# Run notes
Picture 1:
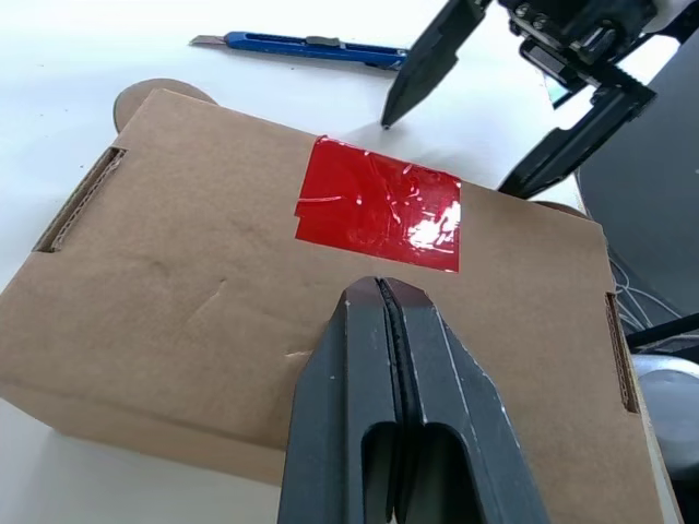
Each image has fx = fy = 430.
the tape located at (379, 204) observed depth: 13.0 centimeters
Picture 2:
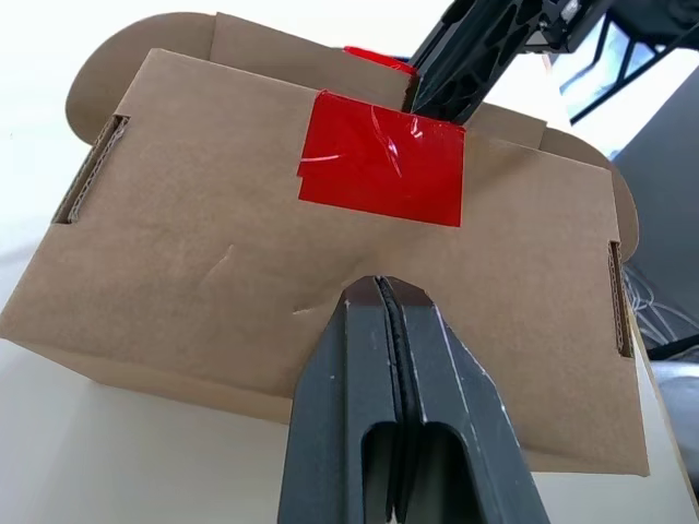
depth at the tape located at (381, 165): 11.8 centimeters
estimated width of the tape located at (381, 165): 4.5 centimeters
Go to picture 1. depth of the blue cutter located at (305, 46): 25.4 centimeters
